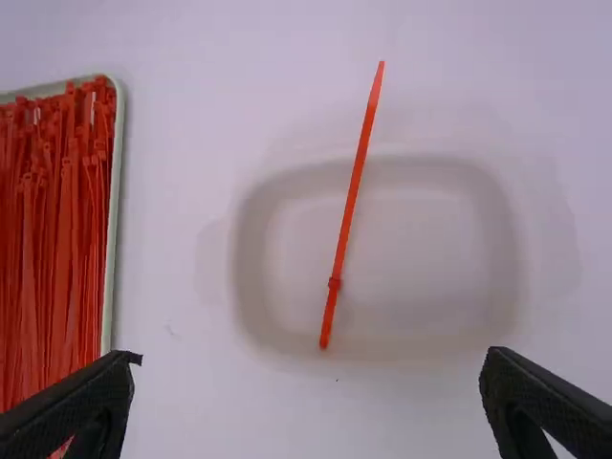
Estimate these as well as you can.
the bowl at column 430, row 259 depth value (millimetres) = 263
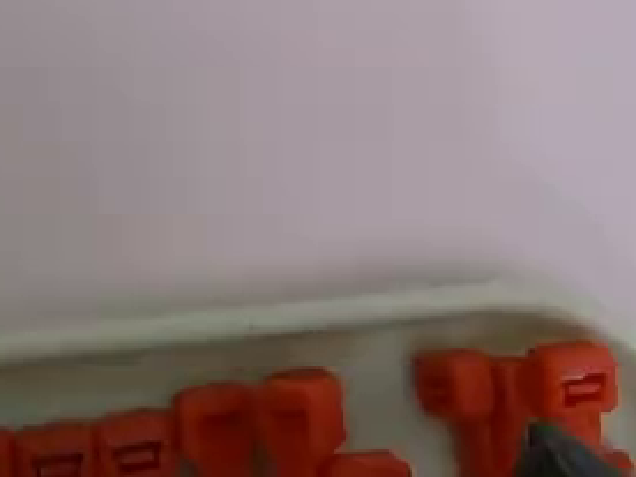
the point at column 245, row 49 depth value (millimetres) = 123
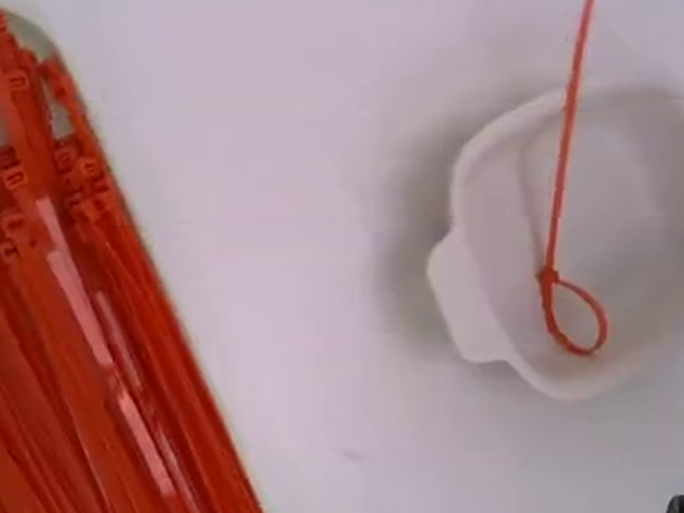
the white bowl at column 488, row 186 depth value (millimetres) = 386
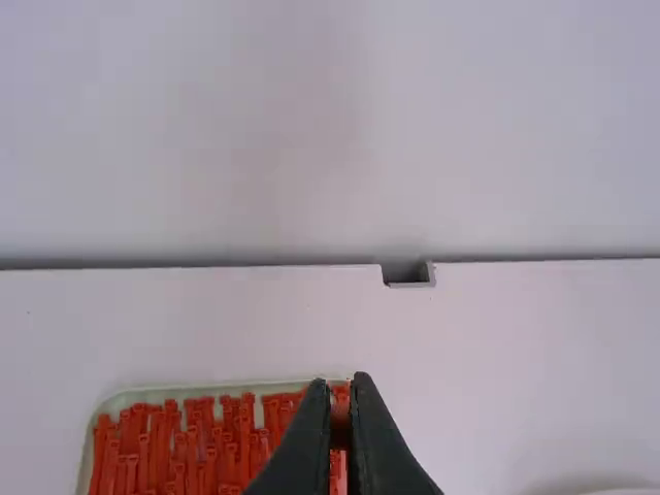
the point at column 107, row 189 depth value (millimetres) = 359
